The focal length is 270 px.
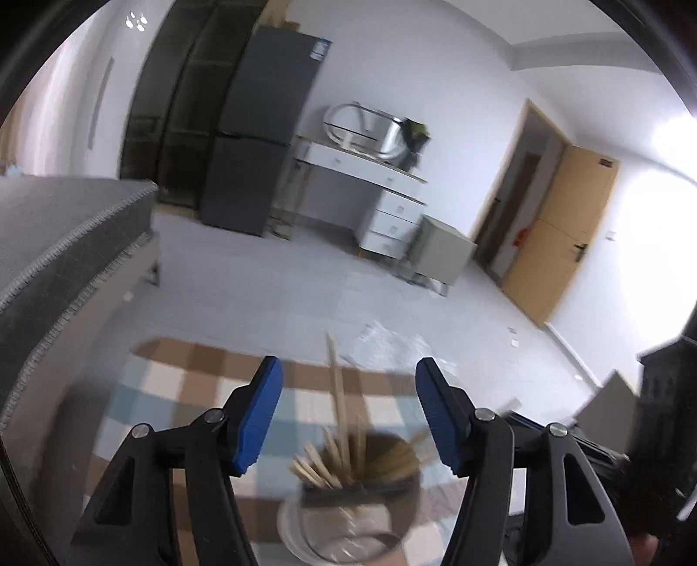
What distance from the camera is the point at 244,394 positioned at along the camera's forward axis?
0.297ft

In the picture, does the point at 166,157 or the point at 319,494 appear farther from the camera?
the point at 166,157

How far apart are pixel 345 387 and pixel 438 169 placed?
2.219 metres

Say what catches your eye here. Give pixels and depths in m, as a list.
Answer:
- wooden door (562, 244): 2.143 m
- round holder (348, 527): 0.191 m
- dark fridge (261, 139): 1.370 m

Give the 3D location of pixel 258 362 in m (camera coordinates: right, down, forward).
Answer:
(-0.159, 0.115, 0.450)

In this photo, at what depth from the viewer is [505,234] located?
342.6 centimetres

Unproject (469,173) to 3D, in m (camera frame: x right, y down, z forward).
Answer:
(1.145, -1.154, 2.140)

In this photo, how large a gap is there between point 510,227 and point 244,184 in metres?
3.338

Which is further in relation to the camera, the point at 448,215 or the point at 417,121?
the point at 448,215

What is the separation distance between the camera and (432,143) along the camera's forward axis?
1947 mm

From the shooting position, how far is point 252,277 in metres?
1.344

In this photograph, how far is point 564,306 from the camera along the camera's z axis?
216.7 cm

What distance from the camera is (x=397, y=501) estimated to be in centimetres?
20.4

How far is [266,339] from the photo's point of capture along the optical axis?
1015mm

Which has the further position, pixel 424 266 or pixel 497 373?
pixel 424 266

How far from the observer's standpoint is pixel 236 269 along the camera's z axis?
1.341 m

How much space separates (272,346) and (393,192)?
1.358 meters

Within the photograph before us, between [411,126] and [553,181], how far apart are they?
6.651 ft
